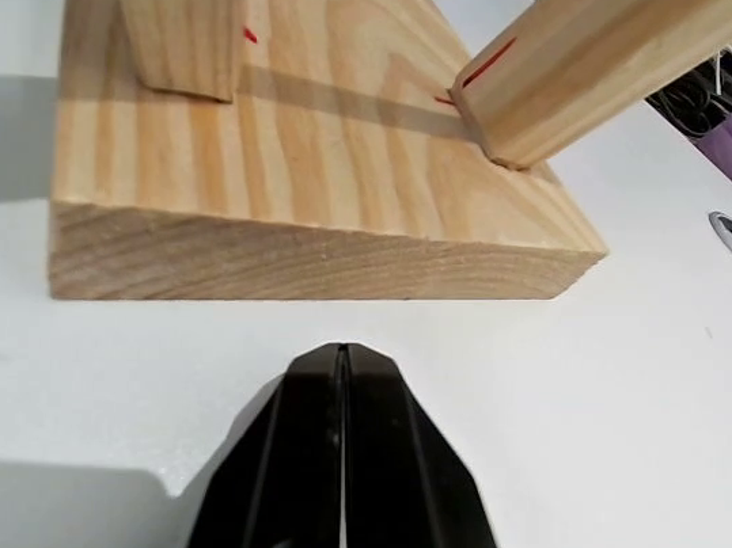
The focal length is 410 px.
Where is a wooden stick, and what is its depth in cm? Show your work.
Location: (185, 23)
Opposite edges: (131, 40), (243, 40)
Size in the image = 243 − 131 = 112 px
Actual size ≈ 2.3 cm
Depth = focal length × actual size / size in the image = 410 × 2.3 / 112 = 8.4 cm
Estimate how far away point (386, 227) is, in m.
0.100
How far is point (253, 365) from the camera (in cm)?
9.9
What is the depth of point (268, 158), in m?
0.097
